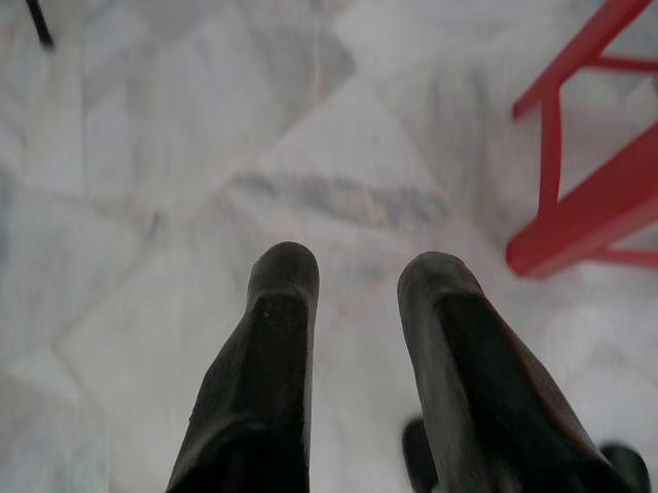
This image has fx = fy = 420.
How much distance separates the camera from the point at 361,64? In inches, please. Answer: 32.5 inches
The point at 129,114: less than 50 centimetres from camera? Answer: no
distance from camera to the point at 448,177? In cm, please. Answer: 73.9 centimetres
